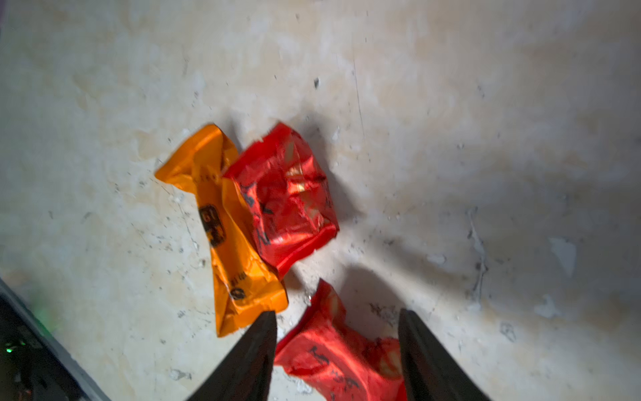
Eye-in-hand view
1. the depth at pixel (357,73)? (Unit: centimeters) A rough figure will do. Digits only.
15
2. Can you see whether pixel (180,199) or pixel (355,246) is farther from the camera?
pixel (180,199)
3. What's the camera's distance to pixel (561,37)? (Unit: centimeters) A rough figure will do. Digits only.
12
4. Could you work out the distance between pixel (397,308) and pixel (180,199)? (Unit: centimeters) A rough figure will do. Digits only.
20
5. From where this photo was taken, how far away is pixel (342,128)? (Unit: centimeters) A rough figure will do. Digits only.
16
